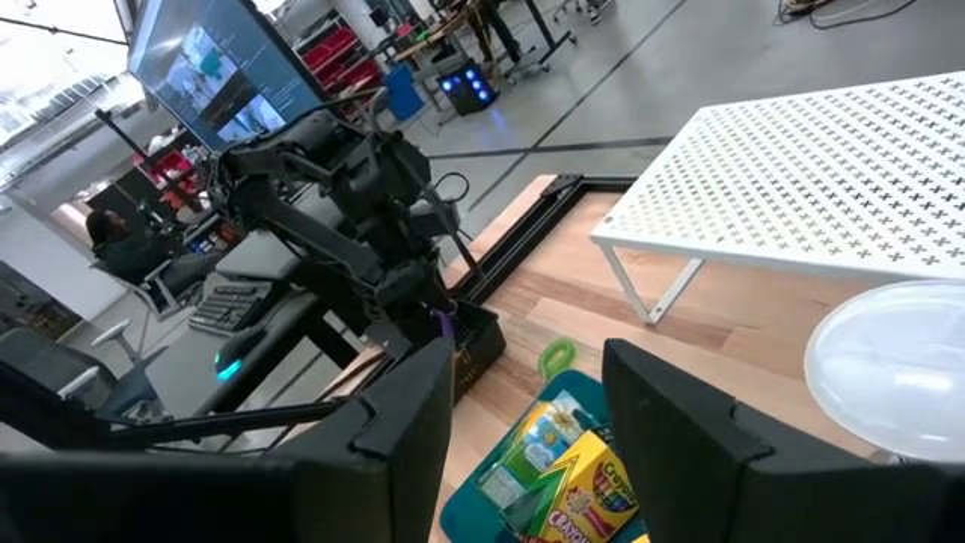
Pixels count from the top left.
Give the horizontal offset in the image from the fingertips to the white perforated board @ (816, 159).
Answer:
25.6 cm to the right
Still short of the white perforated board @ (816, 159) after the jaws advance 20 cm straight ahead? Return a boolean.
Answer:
true
